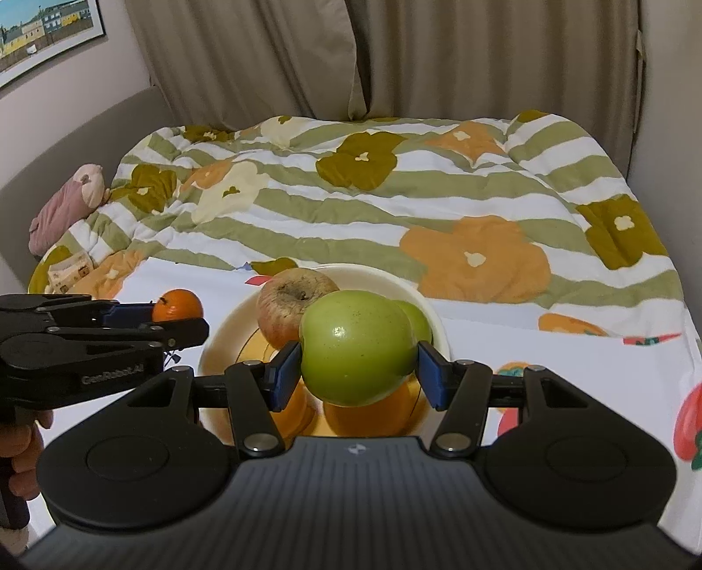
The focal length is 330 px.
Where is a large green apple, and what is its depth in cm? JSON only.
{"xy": [356, 337], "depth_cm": 12.0}
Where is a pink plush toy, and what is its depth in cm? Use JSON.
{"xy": [84, 193], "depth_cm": 81.6}
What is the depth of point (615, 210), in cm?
56.1
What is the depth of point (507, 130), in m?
0.936
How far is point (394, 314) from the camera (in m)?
0.130
